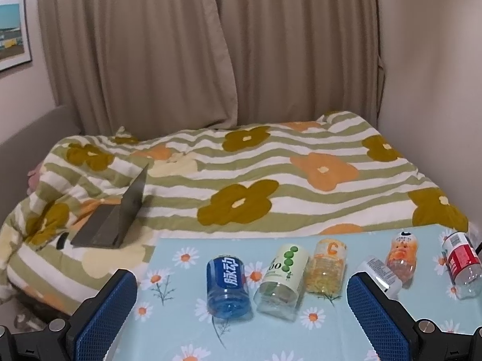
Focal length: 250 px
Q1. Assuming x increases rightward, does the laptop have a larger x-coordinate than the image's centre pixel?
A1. no

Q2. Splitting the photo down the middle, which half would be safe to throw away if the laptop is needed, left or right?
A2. right

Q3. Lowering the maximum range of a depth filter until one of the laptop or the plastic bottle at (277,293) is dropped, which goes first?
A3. the laptop

